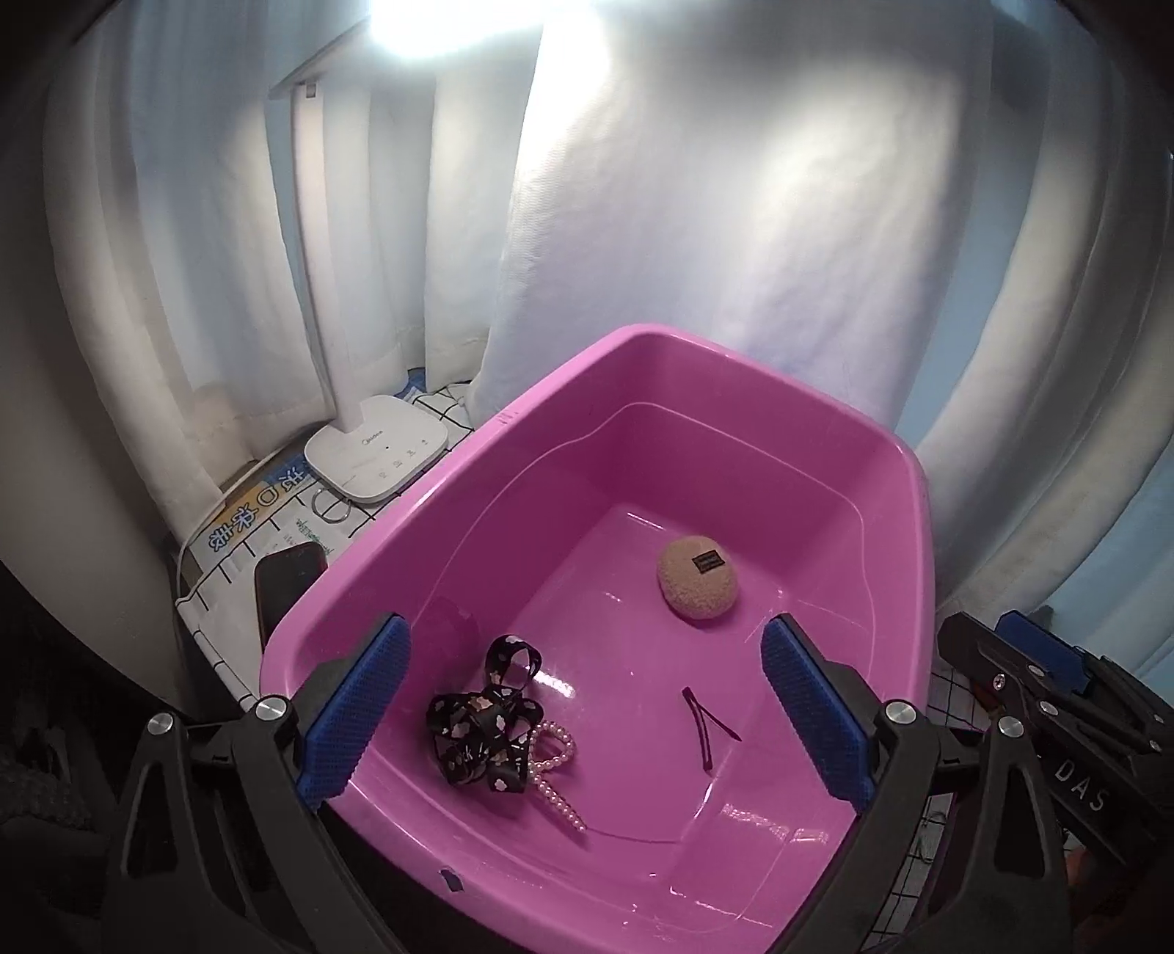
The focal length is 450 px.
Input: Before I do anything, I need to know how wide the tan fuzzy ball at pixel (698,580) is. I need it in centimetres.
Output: 6.2 centimetres.
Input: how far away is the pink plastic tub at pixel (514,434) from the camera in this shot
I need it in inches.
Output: 9.2 inches.
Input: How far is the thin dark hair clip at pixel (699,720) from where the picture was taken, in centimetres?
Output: 30.5 centimetres.
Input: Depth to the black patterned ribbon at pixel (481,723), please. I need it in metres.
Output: 0.237 metres.
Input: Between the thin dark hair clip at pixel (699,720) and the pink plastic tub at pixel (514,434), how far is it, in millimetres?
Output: 248 millimetres.
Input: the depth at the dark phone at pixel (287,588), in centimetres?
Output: 33.3 centimetres.
